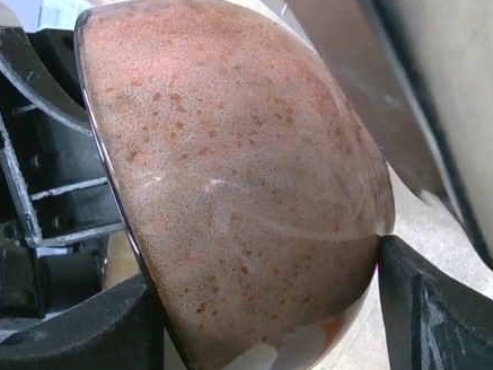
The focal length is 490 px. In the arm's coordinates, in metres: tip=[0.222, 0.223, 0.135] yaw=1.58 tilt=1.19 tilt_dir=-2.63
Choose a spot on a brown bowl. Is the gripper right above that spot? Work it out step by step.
Brown bowl: at (248, 174)
Spot straight below the gripper: (491, 235)
Gap right in the picture ~ 0.034 m (measured parallel to the ground, though from here the point appears left of the landing spot)
Gap up in the picture ~ 0.017 m
Picture right, in the arm's axes = (cos(yaw), sin(yaw)) = (cos(1.58), sin(1.58)) = (-0.009, 1.000)
Picture up, in the arm's axes = (-sin(yaw), cos(yaw)) = (-1.000, -0.009)
Move = gap right * picture right + gap up * picture up = 0.034 * (-0.009, 1.000) + 0.017 * (-1.000, -0.009) = (-0.017, 0.034) m
New position = tip + move = (0.222, 0.223) + (-0.017, 0.034) = (0.205, 0.257) m
Distance to move = sqrt((-0.017)**2 + 0.034**2) = 0.038 m
Lined up (within 0.02 m)? 0.038 >= 0.02, so no
